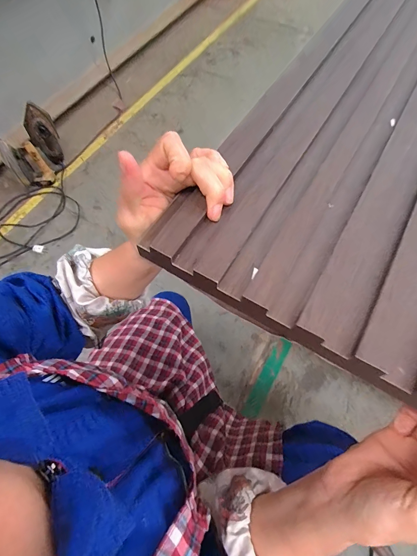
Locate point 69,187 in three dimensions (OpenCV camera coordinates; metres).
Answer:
(-0.603, -0.386, 1.254)

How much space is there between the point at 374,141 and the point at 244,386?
2.625 feet

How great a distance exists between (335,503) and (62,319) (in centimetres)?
30.8

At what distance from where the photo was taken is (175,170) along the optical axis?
0.223 metres

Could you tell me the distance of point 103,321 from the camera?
0.358 metres

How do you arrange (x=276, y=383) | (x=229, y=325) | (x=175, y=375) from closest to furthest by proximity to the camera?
1. (x=175, y=375)
2. (x=276, y=383)
3. (x=229, y=325)

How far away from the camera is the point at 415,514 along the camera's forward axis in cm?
19.7

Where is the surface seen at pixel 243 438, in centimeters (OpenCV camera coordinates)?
(6.5, 30.4, 54.7)

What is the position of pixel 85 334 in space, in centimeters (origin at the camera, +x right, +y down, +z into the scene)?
(-14.4, 6.7, 33.4)

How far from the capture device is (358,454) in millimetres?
245

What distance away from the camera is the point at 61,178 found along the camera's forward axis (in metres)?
1.267

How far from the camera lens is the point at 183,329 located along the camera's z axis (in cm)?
67.2

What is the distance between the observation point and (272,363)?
3.151 feet

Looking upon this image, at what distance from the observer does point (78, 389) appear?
0.848 ft

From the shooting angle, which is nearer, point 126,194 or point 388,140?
point 126,194

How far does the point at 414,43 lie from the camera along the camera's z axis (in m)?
0.363

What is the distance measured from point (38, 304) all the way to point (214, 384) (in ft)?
1.401

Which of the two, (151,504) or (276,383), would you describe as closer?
(151,504)

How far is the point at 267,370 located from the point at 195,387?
17.81 inches

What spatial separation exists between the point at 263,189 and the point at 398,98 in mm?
191

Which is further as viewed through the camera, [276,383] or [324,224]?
[276,383]

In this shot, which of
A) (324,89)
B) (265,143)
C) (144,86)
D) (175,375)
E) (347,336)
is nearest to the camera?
(347,336)

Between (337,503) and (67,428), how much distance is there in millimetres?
225
